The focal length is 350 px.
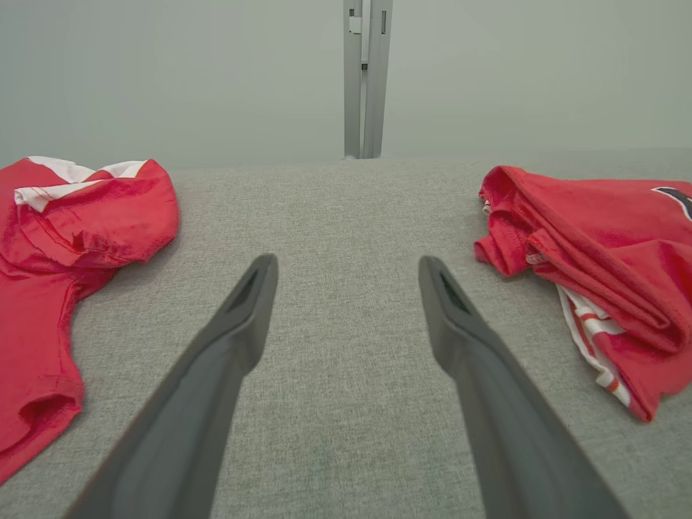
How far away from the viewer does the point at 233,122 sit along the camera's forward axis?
661 millimetres

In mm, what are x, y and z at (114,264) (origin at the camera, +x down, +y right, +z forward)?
(3, -146, 215)

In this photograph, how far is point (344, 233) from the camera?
277 millimetres

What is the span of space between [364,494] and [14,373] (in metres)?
0.187

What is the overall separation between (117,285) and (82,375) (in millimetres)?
69

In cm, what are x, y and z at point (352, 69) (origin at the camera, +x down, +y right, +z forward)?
(-35.2, 1.3, 63.6)

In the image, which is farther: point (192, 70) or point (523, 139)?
point (523, 139)

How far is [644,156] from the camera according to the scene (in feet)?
1.425

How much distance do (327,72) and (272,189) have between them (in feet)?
1.319

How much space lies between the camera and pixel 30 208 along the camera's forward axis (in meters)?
0.270

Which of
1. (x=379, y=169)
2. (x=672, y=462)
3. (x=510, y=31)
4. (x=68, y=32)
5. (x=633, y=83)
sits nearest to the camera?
(x=672, y=462)

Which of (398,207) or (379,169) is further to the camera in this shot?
(379,169)

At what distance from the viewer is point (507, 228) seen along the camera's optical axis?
241mm

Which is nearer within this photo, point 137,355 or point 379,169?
point 137,355

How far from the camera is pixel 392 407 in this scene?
0.567ft

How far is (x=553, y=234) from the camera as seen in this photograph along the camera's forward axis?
0.212 metres

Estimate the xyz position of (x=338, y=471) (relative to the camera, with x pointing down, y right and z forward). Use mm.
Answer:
(92, -3, 153)

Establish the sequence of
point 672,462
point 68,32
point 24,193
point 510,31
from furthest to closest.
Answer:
point 510,31, point 68,32, point 24,193, point 672,462

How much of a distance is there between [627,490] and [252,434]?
166 millimetres

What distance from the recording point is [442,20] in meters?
0.598

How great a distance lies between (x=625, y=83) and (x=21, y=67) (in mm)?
1156

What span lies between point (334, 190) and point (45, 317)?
24.0cm

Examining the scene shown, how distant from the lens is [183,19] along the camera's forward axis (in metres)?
0.546
